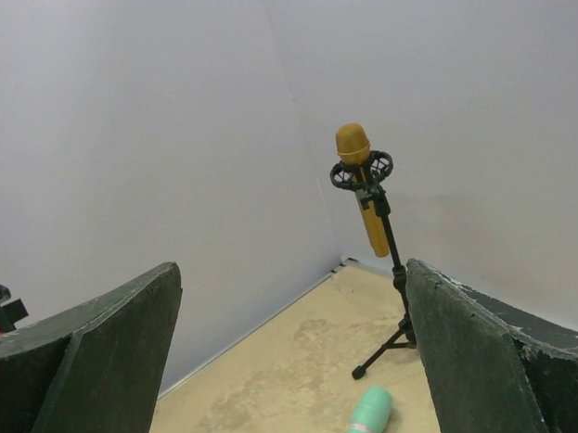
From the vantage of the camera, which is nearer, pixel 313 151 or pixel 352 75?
pixel 352 75

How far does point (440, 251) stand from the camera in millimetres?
731

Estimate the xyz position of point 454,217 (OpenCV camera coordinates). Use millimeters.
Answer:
(276, 2, 669)

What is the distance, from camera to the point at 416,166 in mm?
683

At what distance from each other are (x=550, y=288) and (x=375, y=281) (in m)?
0.335

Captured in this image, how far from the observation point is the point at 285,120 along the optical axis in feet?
2.848

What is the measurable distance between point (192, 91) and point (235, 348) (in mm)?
499

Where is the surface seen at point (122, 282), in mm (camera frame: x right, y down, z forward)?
(-303, 119, 731)

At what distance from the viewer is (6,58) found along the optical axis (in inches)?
23.32

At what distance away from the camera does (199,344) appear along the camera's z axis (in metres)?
0.832

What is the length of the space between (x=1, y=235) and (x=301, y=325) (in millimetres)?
532

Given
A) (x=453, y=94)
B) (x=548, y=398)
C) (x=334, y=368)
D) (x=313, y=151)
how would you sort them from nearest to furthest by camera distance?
(x=548, y=398)
(x=453, y=94)
(x=334, y=368)
(x=313, y=151)

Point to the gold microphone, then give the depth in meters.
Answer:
[353, 143], 0.564 meters

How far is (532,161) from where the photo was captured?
520 mm

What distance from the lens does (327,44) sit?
714 millimetres

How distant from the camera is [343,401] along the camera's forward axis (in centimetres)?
59.2

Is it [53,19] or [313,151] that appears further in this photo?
[313,151]

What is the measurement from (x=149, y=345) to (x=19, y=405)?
0.052 m
